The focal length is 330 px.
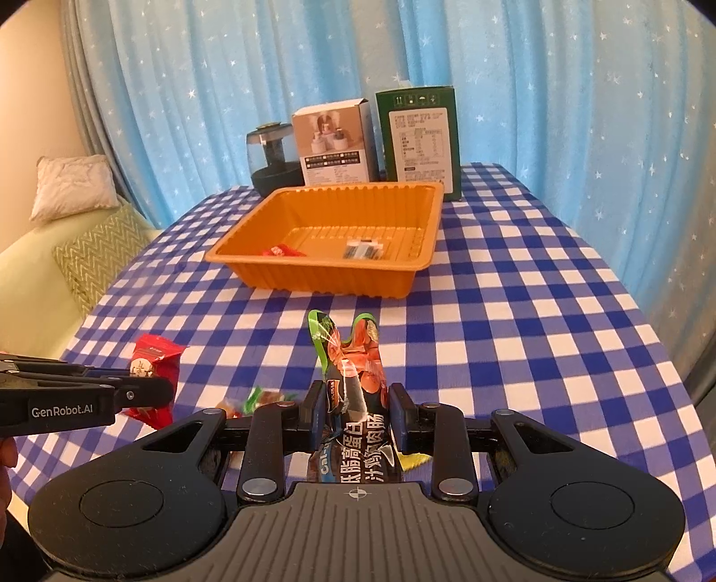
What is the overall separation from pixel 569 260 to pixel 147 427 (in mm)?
529

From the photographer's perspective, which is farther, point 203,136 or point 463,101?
point 203,136

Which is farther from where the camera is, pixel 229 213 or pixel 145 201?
pixel 145 201

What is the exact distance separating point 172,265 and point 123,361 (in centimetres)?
23.0

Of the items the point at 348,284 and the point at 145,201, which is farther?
the point at 145,201

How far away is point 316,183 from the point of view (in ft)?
2.090

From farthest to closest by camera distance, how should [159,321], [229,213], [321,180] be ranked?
[229,213] > [321,180] > [159,321]

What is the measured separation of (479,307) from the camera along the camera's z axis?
335mm

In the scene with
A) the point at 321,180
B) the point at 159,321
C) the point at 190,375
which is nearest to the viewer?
the point at 190,375

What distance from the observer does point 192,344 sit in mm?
358

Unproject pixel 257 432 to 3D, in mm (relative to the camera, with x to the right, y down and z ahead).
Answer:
(-25, 31, 77)

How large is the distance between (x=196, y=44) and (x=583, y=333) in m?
1.256

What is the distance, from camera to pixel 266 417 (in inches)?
3.34

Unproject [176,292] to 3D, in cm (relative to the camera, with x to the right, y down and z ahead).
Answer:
(-27.6, -2.6, 45.7)

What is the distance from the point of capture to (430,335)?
317mm

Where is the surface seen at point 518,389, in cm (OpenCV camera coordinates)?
(13.4, 6.6, 25.0)

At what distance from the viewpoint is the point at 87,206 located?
40.49 inches

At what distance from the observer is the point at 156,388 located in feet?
0.549

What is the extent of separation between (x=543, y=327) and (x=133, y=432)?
16.77 inches

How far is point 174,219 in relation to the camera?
1.290 meters

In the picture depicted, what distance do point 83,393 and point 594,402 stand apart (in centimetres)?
33.6

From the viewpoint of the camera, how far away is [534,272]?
1.202ft

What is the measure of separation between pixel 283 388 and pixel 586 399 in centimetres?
26.6
